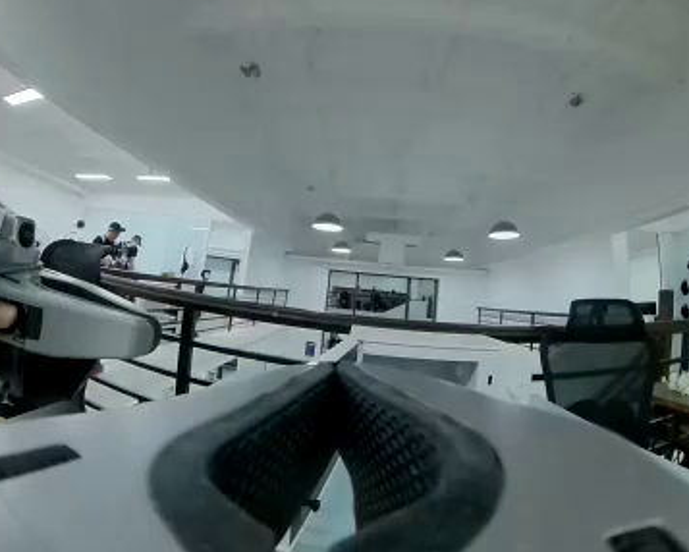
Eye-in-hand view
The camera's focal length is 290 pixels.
[request] Need depth of the spot at column 383, row 82 from the camera. I need it in centimeters. Roughly is fine. Write numbers in words.
[reply] two hundred seventy-five centimetres
[request] What distance is the spot at column 444, row 43 from the camera at? I need it in centimeters. Roughly is fine. Write numbers in words.
[reply] two hundred fifteen centimetres
[request] I want to know how far the spot at column 446, row 89 is from the camera. I need it in centimeters. Roughly is fine. Write numbers in words.
[reply] two hundred seventy-seven centimetres
[request] Distance of the spot at column 516, row 394 from camera < 36 centimetres? Answer yes or no.
[reply] no
[request] Camera-to-spot at column 572, row 112 range? I need it in centimeters. Roughly is fine. Write numbers in words.
[reply] two hundred sixty-nine centimetres
[request] what's the real distance the spot at column 383, row 82 to the spot at column 444, row 43
I need it in centimeters. Roughly is fine. Write numbers in words.
[reply] eighty-two centimetres
[request] Find the distance between the spot at column 572, row 112 and the spot at column 278, row 319. I need it in centimeters. Roughly is fine. Write numbers in words.
[reply] four hundred four centimetres
[request] What's the distance from my viewpoint to the spot at column 579, row 369? I need it in centimeters. Roughly is fine. Write numbers in words.
[reply] ninety-six centimetres
